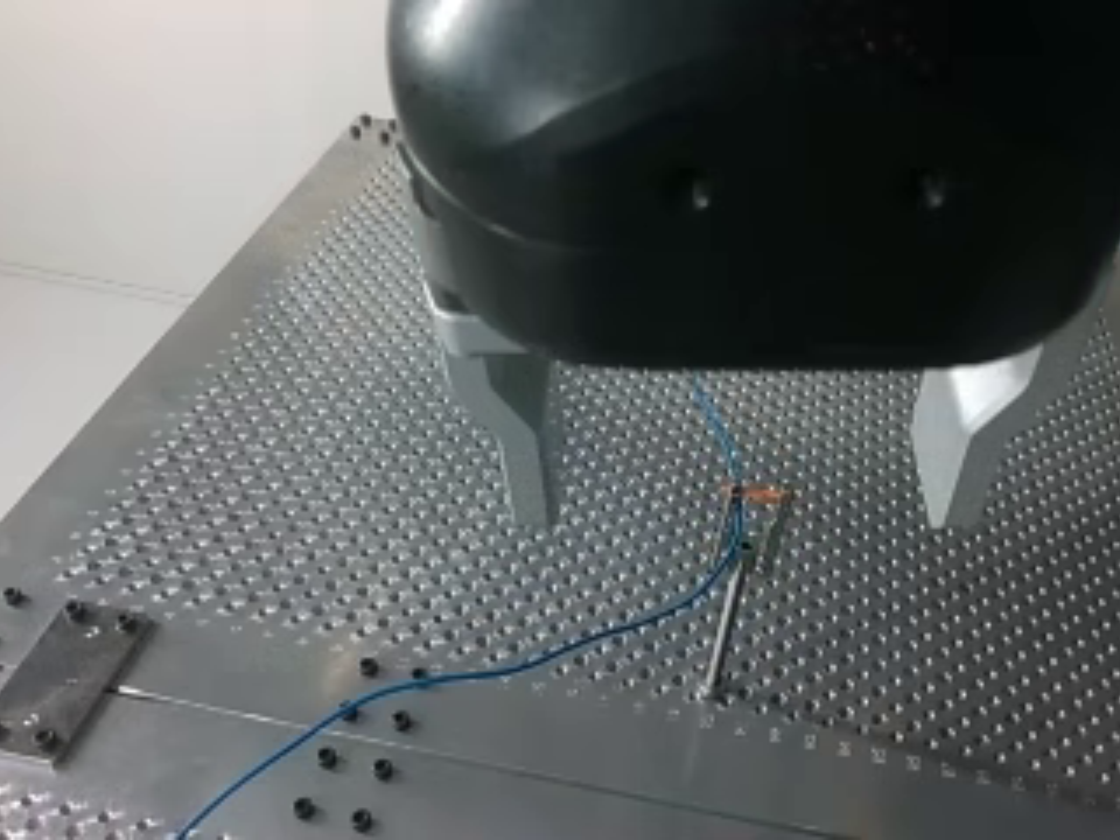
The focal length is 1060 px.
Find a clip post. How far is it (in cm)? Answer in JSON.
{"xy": [722, 642], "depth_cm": 60.2}
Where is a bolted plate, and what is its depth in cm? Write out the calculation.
Pixel: (61, 673)
Endpoints: (9, 755), (115, 611)
Apparent size = sqrt((115 - 9)^2 + (755 - 611)^2) = 179 px
Physical size: about 9.4 cm
Depth = focal length * physical size / apparent size = 1060 * 9.4 / 179 = 55.7 cm
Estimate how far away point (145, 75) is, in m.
1.631
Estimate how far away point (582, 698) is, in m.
0.615
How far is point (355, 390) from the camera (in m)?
0.795
